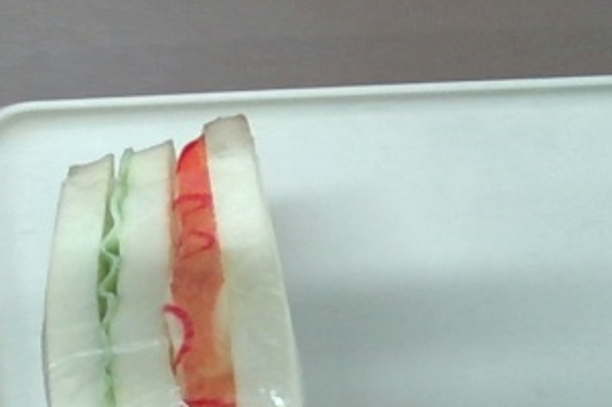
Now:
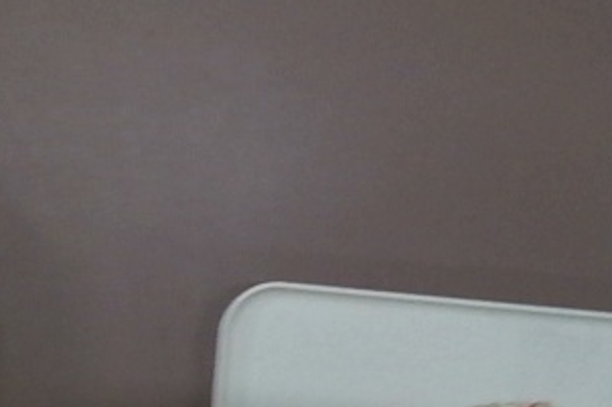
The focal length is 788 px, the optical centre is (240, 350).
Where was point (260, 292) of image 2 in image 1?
[5, 124]
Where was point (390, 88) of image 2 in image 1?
out of view
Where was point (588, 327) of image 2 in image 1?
[531, 105]
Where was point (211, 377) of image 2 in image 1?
out of view
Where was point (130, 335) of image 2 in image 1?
out of view
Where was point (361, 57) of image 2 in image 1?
out of view
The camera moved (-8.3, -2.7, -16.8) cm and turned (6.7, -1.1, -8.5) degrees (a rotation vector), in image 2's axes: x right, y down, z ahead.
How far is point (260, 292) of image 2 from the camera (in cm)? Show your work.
In image 1: (5, 124)
Lens distortion: small
Corrected for the turn = (5, 124) rotated by (-6.7, 1.1, 8.5) degrees = (56, 192)
Shift in x = 56 − 260 = -204 px
Pixels from centre = 56 − 240 = -184 px
Depth = (focal length × move right − pixels from centre × move ahead) ÷ shift = (788 × (-8.3) − (-184) × (-16.8)) ÷ (-204) = (-6540.4 − 3091.2) ÷ (-204) = -9631.6 ÷ (-204) = 47.2 cm
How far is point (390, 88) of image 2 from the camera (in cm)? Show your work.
In image 1: out of view, so can't triangulate
Estimated depth ≈ 46.1 cm
